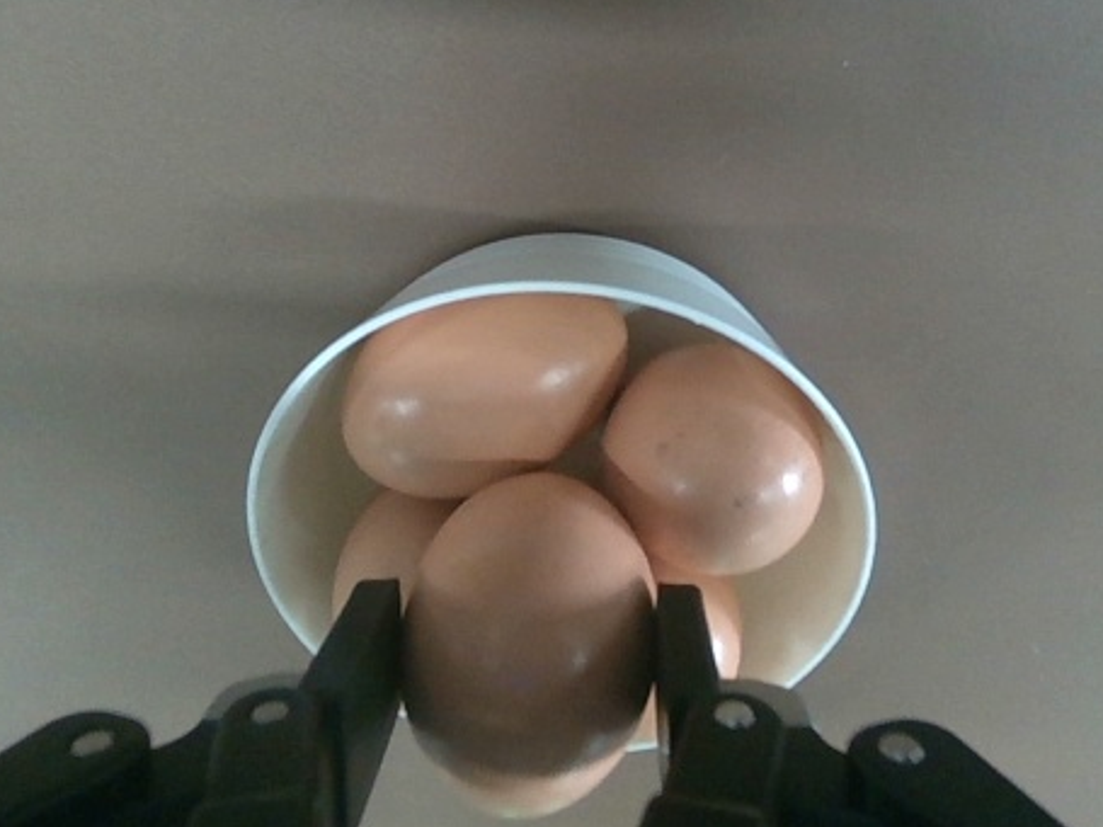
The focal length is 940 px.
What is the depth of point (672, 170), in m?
0.187
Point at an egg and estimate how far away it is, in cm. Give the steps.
Location: (529, 643)
Edges: (524, 816), (532, 476)
Size in pixels = √((532 − 524)² + (816 − 476)²) = 340 px
Real size ≈ 5.2 cm
Depth = focal length × real size ÷ size in pixels = 940 × 5.2 ÷ 340 = 14.4 cm
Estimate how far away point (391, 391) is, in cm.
16.8
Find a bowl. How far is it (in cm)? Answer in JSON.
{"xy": [830, 425], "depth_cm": 17.0}
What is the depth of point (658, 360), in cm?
17.9
